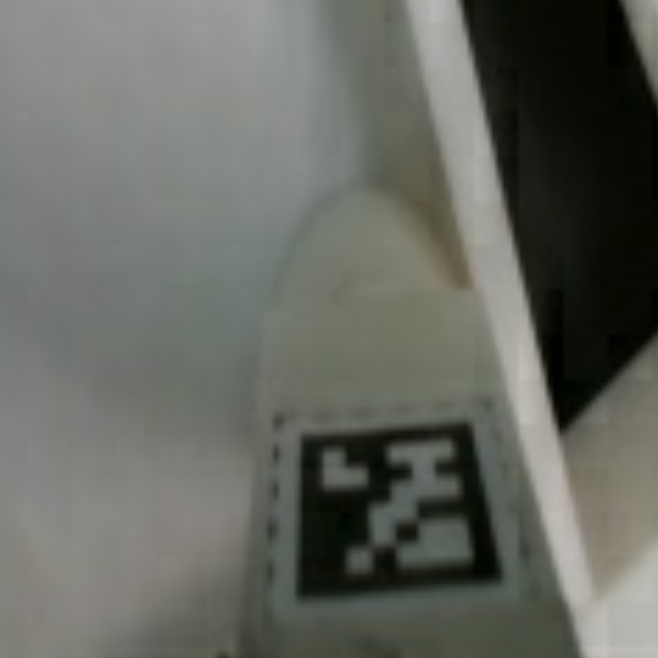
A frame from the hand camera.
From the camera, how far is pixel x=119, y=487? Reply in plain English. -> Measured from the camera, pixel x=119, y=487 is 5.4 inches away.
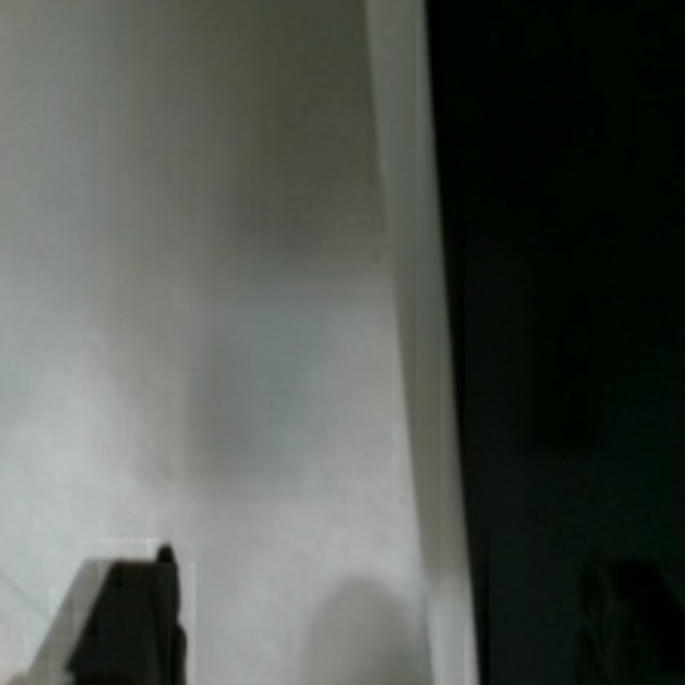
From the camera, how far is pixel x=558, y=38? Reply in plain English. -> Measured from the camera, pixel x=558, y=38 is 3.2 inches away.
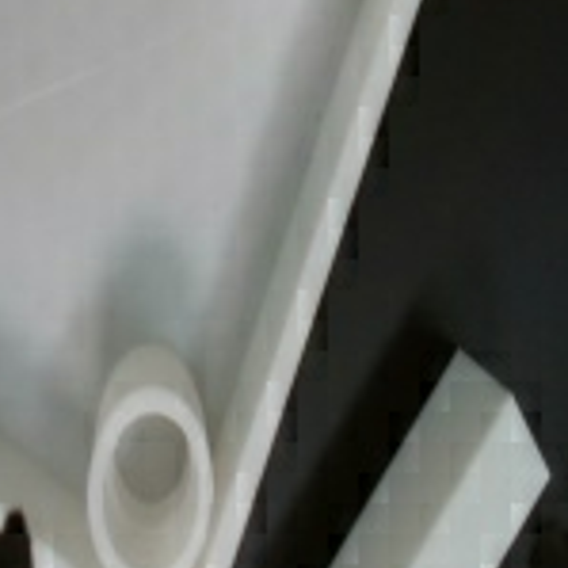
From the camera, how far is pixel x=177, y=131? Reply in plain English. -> Measured from the camera, pixel x=177, y=131 is 7.0 inches away.
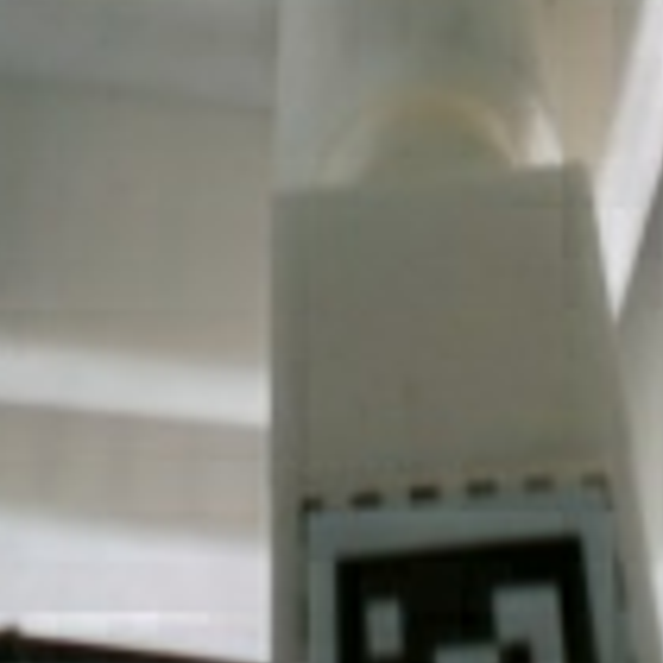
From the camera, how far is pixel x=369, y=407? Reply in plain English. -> Measured from the camera, pixel x=369, y=407 is 3.5 inches away.
